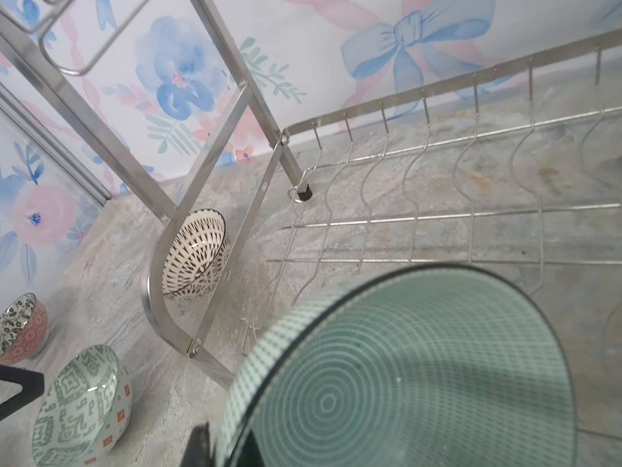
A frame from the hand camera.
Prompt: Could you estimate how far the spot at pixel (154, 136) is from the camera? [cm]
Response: Roughly 57.8 centimetres from the viewpoint.

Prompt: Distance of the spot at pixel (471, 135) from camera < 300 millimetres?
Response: nope

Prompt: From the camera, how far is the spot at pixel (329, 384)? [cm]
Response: About 11.7 centimetres.

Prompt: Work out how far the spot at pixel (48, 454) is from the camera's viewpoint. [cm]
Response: Close to 26.7 centimetres.

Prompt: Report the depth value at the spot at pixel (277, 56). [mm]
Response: About 444 millimetres from the camera.

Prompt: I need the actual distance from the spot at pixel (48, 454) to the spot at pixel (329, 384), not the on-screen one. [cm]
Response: Estimated: 34.1 centimetres.

